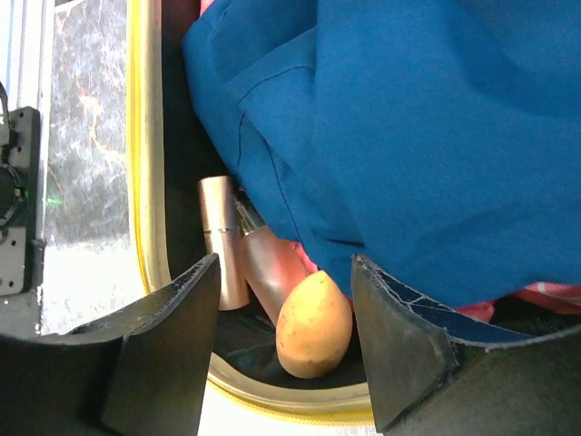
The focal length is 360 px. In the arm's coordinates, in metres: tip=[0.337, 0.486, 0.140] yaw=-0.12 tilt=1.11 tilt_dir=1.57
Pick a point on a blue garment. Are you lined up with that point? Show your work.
Blue garment: pixel (402, 133)
Spot straight below the gripper: (312, 268)
Error right in the picture: about 0.047 m
Error up in the picture: about 0.032 m
Picture right, in the arm's axes = (cos(yaw), sin(yaw)) = (cos(-0.12), sin(-0.12)) = (0.993, -0.120)
Picture up, in the arm's axes = (-sin(yaw), cos(yaw)) = (0.120, 0.993)
Move = error right * picture right + error up * picture up = 0.047 * (0.993, -0.120) + 0.032 * (0.120, 0.993) = (0.051, 0.026) m
Target = tip + move = (0.337, 0.486) + (0.051, 0.026) = (0.388, 0.512) m
Length of the move = sqrt(0.051^2 + 0.026^2) = 0.057 m
Lined up (within 0.02 m)? 0.057 >= 0.02, so no
